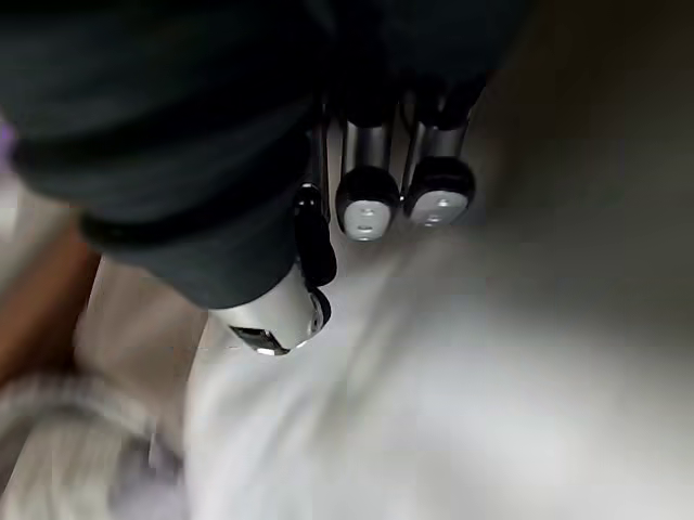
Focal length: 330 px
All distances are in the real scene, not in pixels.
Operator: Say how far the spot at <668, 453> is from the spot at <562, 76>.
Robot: 6.2 in.
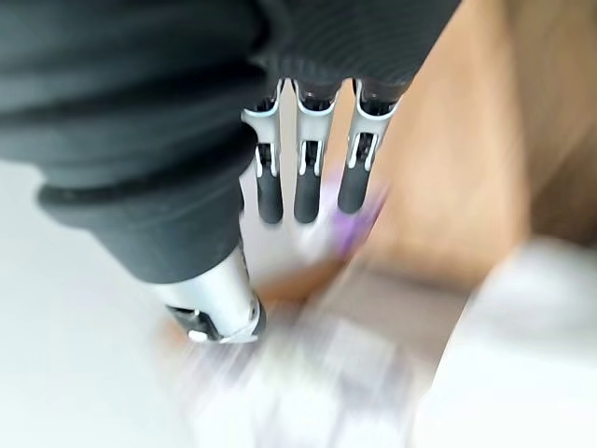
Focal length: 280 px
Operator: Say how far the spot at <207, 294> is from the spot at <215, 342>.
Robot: 1.6 in.
